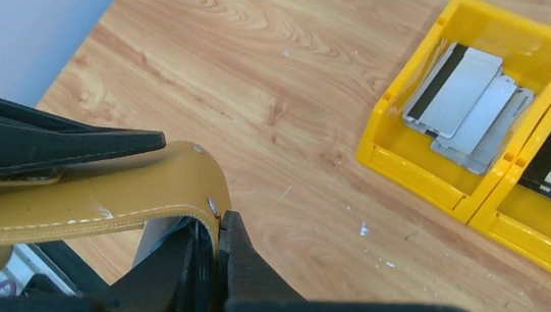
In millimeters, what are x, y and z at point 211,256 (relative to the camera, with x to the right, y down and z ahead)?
(-16, 24, 104)

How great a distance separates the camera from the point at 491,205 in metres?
0.39

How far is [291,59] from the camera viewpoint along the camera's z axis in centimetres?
54.2

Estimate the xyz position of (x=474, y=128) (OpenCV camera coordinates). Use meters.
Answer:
(0.194, -0.026, 0.452)

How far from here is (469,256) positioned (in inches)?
17.22

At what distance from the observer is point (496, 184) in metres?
0.38

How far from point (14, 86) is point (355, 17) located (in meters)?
0.48

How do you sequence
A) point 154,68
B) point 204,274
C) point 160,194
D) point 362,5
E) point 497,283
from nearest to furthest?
point 204,274 < point 160,194 < point 497,283 < point 362,5 < point 154,68

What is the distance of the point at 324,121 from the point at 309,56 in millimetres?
87

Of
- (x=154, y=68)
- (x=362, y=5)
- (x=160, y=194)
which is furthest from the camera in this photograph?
(x=154, y=68)

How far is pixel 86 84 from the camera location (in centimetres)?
60.3

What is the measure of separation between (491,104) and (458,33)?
0.259 ft

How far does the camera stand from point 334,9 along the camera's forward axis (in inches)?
21.58

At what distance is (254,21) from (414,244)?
33.1 cm

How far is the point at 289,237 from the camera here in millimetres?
479

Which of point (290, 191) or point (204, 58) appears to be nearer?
point (290, 191)

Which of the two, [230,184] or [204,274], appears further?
[230,184]

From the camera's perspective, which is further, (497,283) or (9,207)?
(497,283)

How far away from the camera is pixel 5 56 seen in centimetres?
56.6

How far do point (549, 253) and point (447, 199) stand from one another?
0.09 metres

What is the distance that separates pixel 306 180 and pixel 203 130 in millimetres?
145

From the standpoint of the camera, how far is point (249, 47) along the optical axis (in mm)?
560

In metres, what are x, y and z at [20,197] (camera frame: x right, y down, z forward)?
(-0.076, 0.012, 0.123)
